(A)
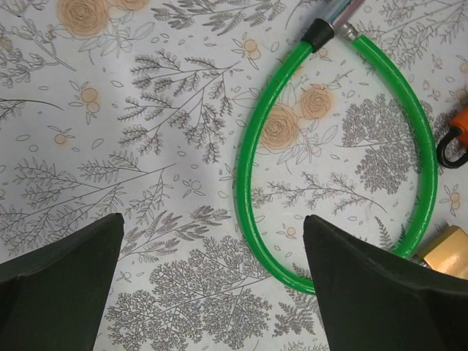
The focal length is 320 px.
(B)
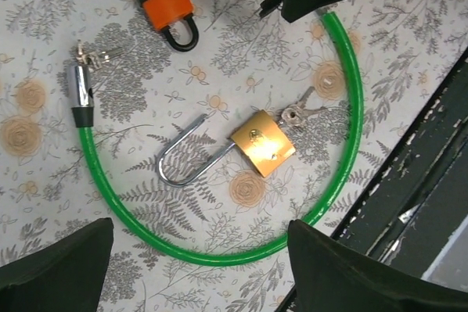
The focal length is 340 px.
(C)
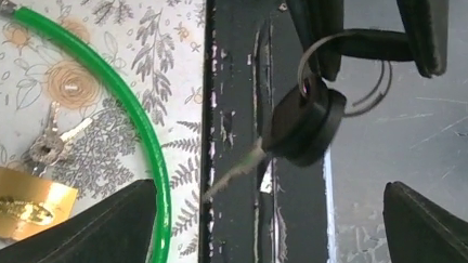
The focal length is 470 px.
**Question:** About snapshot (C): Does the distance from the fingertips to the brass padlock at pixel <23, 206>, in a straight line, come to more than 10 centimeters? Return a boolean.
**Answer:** True

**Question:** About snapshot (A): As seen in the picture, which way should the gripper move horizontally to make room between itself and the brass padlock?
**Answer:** Left

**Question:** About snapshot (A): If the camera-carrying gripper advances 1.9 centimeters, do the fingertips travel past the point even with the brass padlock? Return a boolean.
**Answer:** False

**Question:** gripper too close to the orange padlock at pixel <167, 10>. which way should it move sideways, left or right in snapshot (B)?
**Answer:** Right

